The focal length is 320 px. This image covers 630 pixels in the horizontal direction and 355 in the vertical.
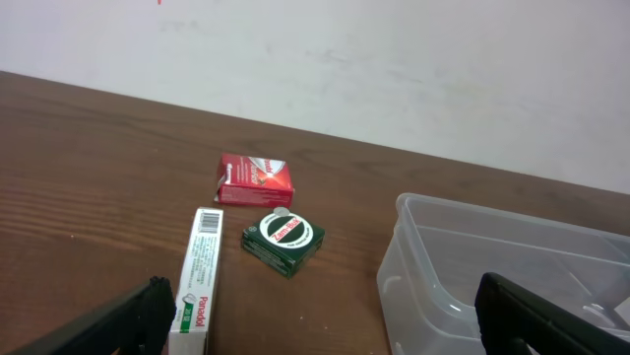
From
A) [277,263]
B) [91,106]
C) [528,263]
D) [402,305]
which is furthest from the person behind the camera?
[91,106]

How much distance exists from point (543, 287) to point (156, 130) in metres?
0.56

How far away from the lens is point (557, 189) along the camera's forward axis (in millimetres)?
679

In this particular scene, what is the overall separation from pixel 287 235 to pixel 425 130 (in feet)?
1.37

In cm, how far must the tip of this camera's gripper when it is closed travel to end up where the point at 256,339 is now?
19.1

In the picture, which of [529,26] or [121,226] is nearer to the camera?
[121,226]

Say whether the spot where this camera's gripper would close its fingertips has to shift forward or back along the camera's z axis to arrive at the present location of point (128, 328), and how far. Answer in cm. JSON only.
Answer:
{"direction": "back", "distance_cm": 2.1}

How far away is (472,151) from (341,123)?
0.931 ft

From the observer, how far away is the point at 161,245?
1.017ft

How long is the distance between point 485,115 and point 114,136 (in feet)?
2.11

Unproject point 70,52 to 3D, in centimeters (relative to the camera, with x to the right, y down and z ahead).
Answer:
(-40.8, -20.8, 52.1)

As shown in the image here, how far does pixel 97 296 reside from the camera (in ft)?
0.83

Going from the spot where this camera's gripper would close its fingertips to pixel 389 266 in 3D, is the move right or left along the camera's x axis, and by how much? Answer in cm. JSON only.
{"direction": "right", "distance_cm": 6.9}

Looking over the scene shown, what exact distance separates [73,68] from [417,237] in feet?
2.01

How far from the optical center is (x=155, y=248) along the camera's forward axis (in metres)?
0.30

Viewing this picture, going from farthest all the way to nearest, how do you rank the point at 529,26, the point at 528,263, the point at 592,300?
the point at 529,26, the point at 592,300, the point at 528,263

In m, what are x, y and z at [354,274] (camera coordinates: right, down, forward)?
(0.039, 0.102, 0.340)

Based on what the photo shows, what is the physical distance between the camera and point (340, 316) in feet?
0.96

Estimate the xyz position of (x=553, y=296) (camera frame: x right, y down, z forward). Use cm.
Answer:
(27.1, 13.5, 36.3)

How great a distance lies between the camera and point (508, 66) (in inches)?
22.58

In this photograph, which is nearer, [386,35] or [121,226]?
[121,226]

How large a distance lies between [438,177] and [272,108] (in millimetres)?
330

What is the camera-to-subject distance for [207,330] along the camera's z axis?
199 mm

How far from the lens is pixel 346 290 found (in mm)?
319

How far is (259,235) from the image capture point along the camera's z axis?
31.9 cm

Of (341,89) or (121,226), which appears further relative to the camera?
(341,89)

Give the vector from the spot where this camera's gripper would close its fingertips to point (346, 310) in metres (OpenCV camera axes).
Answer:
(0.028, 0.089, 0.203)
